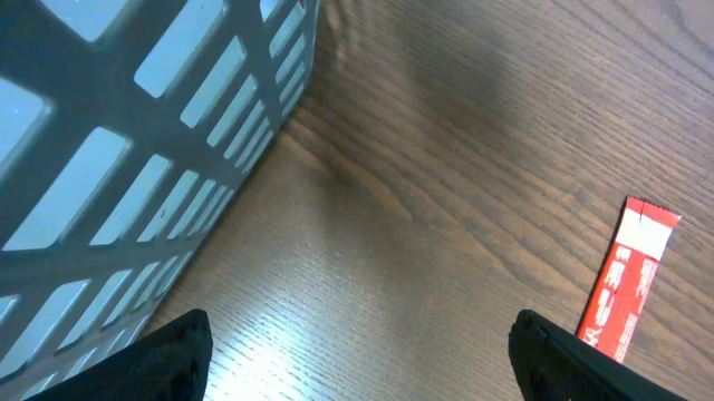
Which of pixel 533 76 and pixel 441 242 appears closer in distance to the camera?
pixel 441 242

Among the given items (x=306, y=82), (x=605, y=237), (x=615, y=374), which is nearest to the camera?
(x=615, y=374)

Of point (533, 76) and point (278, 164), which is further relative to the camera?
point (533, 76)

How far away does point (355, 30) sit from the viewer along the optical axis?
0.25m

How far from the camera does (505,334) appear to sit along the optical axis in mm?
233

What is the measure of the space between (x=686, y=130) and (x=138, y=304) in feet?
1.23

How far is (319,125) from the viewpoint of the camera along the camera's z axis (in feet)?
0.80

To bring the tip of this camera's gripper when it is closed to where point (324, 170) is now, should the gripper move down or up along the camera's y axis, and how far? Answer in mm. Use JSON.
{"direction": "up", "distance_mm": 53}

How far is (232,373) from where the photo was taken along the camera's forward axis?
0.22m

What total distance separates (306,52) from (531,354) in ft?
0.54

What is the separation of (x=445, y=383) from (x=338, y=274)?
0.316 feet

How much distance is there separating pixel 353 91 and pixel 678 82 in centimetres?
24.2

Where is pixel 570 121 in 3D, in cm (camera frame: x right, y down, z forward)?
(15.0, -5.6, 25.5)

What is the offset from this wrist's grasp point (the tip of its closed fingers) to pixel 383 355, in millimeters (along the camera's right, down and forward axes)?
(16, 64, 132)

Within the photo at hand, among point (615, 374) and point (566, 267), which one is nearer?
point (615, 374)

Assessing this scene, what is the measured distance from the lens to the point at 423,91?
0.25m

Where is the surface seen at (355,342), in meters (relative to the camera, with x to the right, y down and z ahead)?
(-0.003, 0.089, 0.227)

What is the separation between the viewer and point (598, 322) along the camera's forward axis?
0.23 metres

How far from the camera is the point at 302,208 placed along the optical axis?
0.771ft

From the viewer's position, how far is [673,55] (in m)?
0.27

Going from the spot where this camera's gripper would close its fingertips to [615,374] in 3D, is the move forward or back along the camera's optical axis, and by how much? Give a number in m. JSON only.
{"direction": "back", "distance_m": 0.033}

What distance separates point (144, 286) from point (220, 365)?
76 mm

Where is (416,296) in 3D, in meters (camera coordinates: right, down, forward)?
(0.036, 0.062, 0.233)

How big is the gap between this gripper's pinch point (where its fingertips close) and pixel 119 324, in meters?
0.14

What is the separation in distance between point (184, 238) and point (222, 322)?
0.07 metres

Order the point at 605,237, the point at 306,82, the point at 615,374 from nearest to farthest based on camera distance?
the point at 615,374, the point at 306,82, the point at 605,237

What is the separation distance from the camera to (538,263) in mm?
241
